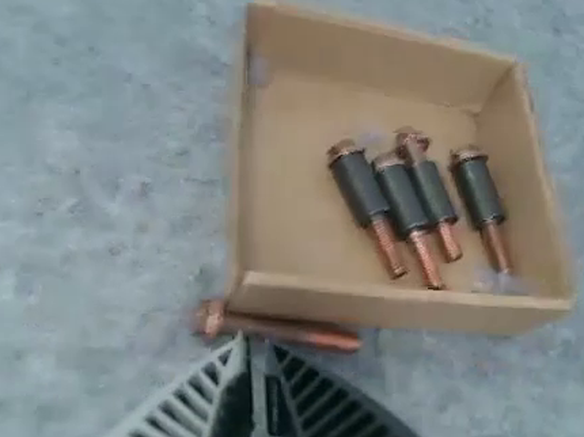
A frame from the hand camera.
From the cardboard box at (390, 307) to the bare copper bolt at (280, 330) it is 4.8 centimetres.
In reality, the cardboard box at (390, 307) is 16.6 centimetres wide.
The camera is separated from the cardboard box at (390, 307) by 26.3 centimetres.
